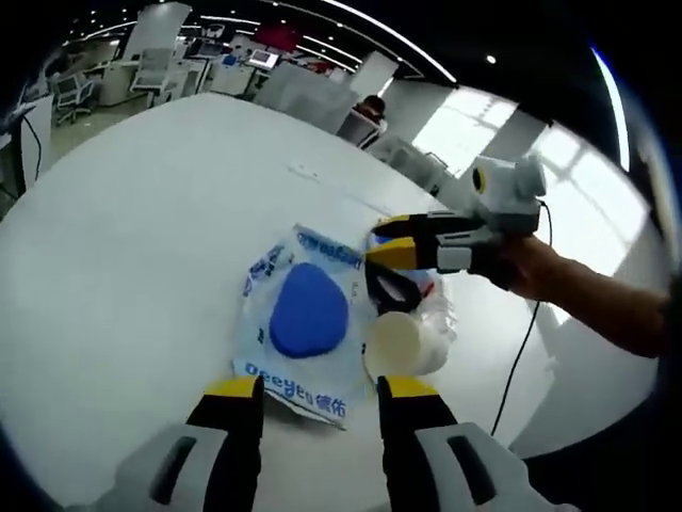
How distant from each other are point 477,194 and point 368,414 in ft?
0.781

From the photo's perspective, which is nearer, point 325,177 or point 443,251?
point 443,251

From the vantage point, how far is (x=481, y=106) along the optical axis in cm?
241.0

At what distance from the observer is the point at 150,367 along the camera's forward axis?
12.0 centimetres

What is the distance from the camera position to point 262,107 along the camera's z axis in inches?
29.37

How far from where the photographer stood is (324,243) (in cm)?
28.6

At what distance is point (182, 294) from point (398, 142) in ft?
6.499

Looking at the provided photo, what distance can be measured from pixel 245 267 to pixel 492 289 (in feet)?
2.572

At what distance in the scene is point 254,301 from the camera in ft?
0.657

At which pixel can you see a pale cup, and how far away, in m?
(400, 347), 0.198 m

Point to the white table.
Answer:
[117,245]

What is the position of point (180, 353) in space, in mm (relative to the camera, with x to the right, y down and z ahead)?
(-118, 64, 141)

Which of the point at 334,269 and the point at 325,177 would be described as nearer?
the point at 334,269

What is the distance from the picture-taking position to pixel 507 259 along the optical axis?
6.62 inches

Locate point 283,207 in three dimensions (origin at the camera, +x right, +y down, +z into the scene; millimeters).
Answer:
(-71, -97, 331)

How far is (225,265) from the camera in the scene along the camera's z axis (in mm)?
216

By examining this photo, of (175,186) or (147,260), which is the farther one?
(175,186)

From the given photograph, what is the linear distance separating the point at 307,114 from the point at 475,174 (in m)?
1.042

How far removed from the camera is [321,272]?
0.261 meters
